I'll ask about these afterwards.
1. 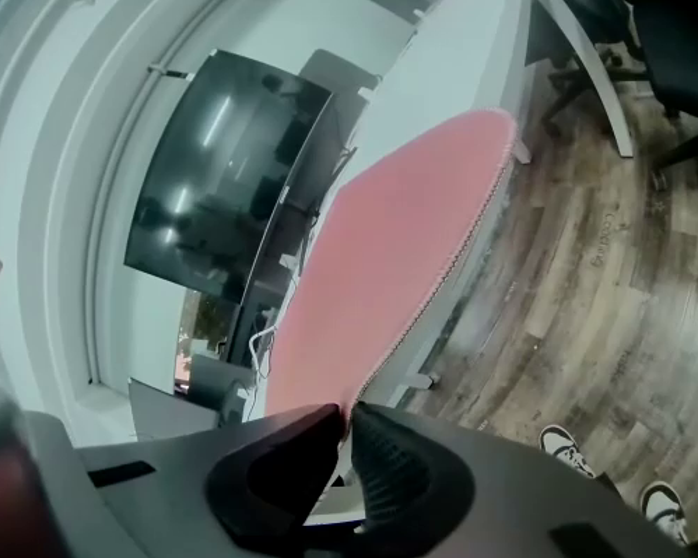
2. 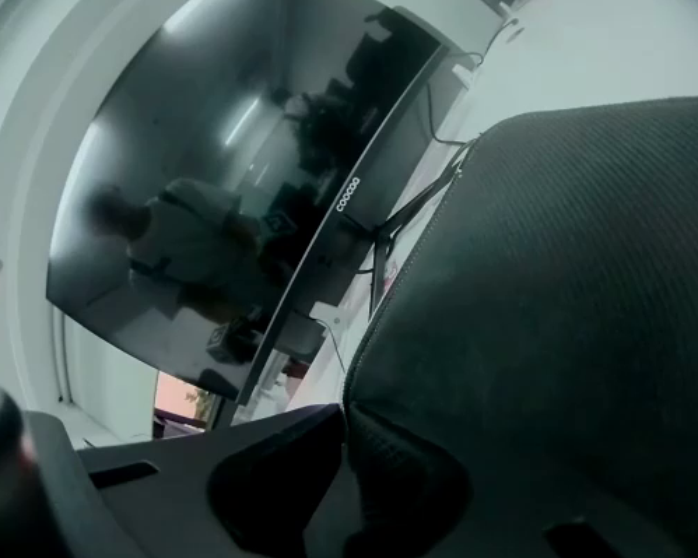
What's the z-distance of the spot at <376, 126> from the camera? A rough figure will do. It's 228 mm away.
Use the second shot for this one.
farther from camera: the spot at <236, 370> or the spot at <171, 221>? The spot at <236, 370> is the farther one.
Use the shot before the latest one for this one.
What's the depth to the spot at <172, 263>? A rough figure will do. The camera is 454 mm from the spot at <172, 263>.
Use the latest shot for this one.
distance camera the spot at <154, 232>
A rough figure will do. Roughly 186 mm from the viewpoint.
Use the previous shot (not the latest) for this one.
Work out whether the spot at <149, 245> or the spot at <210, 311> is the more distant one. That would be the spot at <210, 311>.
